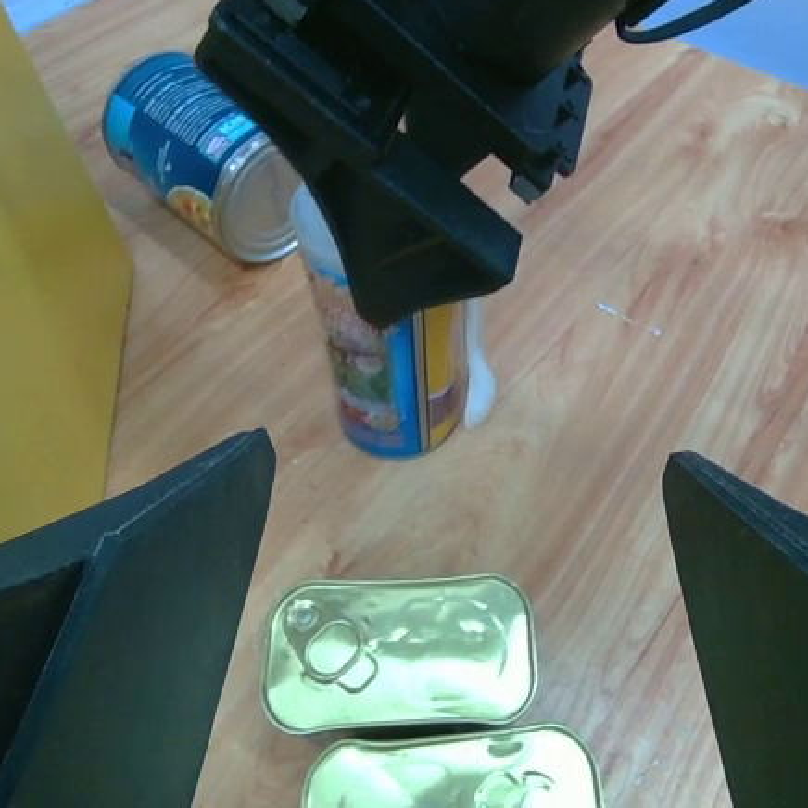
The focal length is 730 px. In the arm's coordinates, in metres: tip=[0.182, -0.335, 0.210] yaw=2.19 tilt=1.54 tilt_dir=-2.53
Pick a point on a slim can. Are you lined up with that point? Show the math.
Slim can: pixel (416, 655)
Going straight down, the gripper lands at: (465, 668)
Offset right in the picture: about -0.018 m
Offset up in the picture: about 0.004 m
Picture right, in the arm's axes = (cos(yaw), sin(yaw)) = (cos(2.19), sin(2.19)) = (-0.580, 0.814)
Picture up, in the arm's axes = (-sin(yaw), cos(yaw)) = (-0.814, -0.580)
Move = offset right * picture right + offset up * picture up = -0.018 * (-0.580, 0.814) + 0.004 * (-0.814, -0.580) = (0.007, -0.017) m
New position = tip + move = (0.182, -0.335) + (0.007, -0.017) = (0.189, -0.352) m
Length of the move = sqrt(0.007^2 + (-0.017)^2) = 0.018 m
Lined up (within 0.02 m)? 0.018 < 0.02, so yes
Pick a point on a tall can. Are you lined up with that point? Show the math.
Tall can: pixel (173, 130)
Going straight down, the gripper lands at: (465, 668)
Offset right in the picture: about -0.168 m
Offset up in the picture: about 0.268 m
Picture right, in the arm's axes = (cos(yaw), sin(yaw)) = (cos(2.19), sin(2.19)) = (-0.580, 0.814)
Picture up, in the arm's axes = (-sin(yaw), cos(yaw)) = (-0.814, -0.580)
Move = offset right * picture right + offset up * picture up = -0.168 * (-0.580, 0.814) + 0.268 * (-0.814, -0.580) = (-0.121, -0.292) m
New position = tip + move = (0.182, -0.335) + (-0.121, -0.292) = (0.061, -0.627) m
Length of the move = sqrt((-0.121)^2 + (-0.292)^2) = 0.316 m
Lined up (within 0.02 m)? 0.316 >= 0.02, so no
